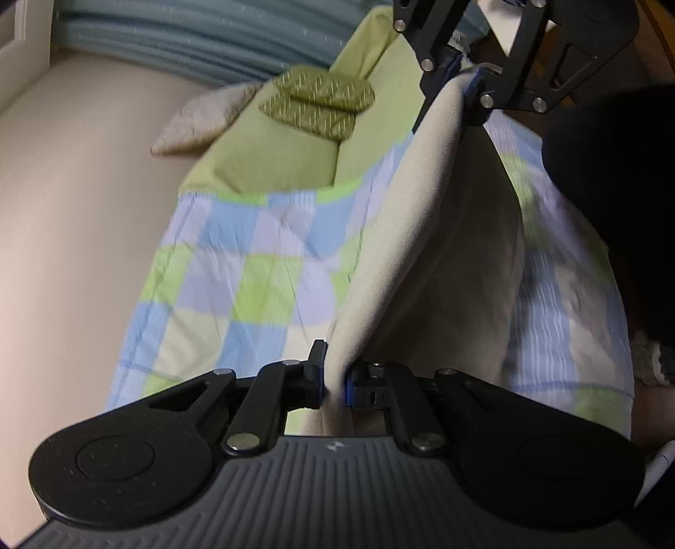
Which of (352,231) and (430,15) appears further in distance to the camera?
(352,231)

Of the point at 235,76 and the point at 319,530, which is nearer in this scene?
the point at 319,530

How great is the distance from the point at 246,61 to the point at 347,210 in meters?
1.23

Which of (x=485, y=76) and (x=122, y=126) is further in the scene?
(x=122, y=126)

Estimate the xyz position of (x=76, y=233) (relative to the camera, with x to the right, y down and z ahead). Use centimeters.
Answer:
(-99.3, -16.0, 88.4)

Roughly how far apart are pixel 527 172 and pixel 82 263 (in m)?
1.30

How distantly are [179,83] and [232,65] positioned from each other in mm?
356

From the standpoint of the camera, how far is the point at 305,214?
0.81m

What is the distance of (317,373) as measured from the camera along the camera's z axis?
0.11m

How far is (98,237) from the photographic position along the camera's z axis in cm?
93.3

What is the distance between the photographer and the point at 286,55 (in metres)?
1.34

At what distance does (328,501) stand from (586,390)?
11.71 inches

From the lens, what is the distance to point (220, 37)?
1.21 meters

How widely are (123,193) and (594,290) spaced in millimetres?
1449

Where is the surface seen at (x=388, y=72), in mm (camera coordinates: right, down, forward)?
(191, -761, 995)

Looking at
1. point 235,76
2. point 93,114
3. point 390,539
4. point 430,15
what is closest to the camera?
point 390,539

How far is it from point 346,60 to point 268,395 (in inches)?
60.22

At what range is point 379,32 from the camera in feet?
3.57

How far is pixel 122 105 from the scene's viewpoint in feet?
3.80

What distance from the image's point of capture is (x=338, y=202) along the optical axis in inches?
30.82

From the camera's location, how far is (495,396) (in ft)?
0.25

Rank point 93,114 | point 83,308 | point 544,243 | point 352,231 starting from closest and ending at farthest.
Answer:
point 544,243
point 352,231
point 83,308
point 93,114

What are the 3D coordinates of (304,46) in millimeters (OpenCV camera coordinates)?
(-171, -1188, 1309)
